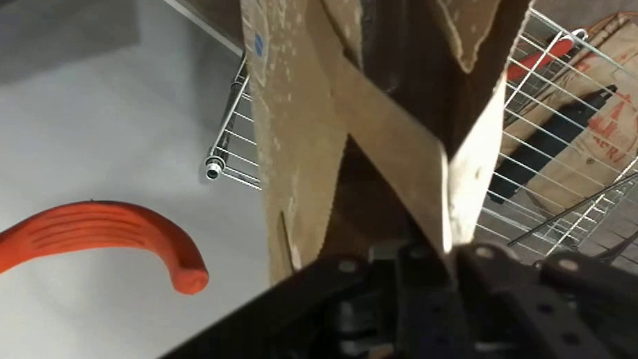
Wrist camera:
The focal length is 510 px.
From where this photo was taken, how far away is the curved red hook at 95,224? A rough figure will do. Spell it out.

Twenty-four centimetres

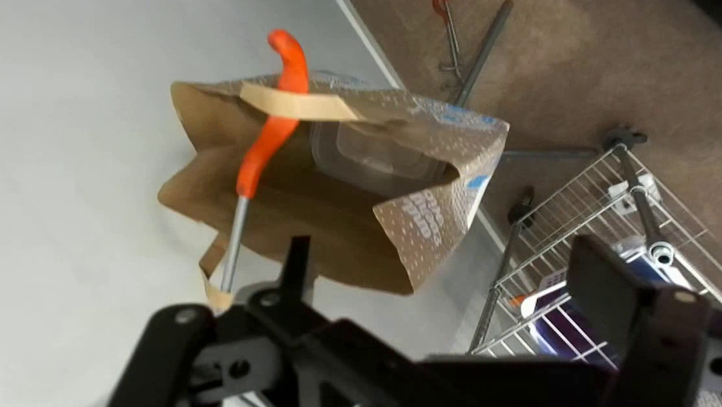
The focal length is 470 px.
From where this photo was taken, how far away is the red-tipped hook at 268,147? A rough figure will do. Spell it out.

Thirty-six centimetres

